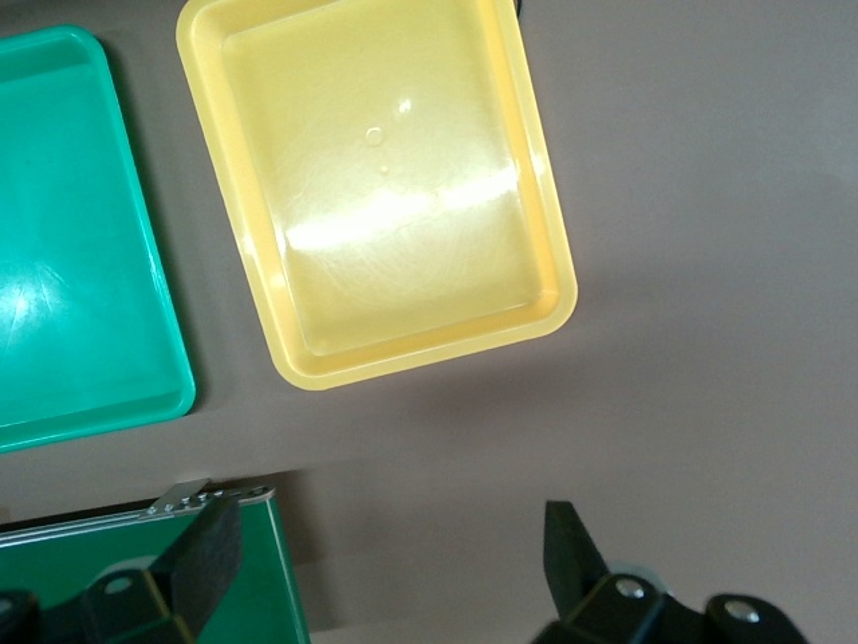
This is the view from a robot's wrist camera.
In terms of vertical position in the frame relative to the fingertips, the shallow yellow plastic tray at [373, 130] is further up.
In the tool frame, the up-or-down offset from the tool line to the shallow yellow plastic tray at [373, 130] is 8 in up.
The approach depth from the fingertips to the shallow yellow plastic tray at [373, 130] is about 12 in.
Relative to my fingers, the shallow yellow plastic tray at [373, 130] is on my left.
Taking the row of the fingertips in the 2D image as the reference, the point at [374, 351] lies above it.
